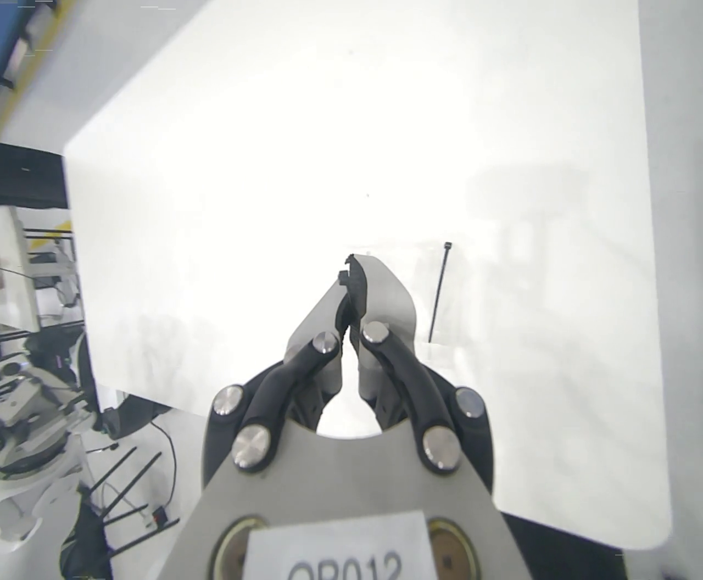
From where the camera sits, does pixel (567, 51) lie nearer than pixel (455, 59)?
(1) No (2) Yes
2
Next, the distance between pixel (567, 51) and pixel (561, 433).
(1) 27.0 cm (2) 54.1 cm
1
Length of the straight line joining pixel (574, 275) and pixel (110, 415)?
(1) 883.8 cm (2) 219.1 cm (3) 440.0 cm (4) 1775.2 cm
2
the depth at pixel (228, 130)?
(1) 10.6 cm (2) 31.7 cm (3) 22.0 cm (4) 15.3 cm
2
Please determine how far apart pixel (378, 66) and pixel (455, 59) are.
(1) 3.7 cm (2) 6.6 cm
2
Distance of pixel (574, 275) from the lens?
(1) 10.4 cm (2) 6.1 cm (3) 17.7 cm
3
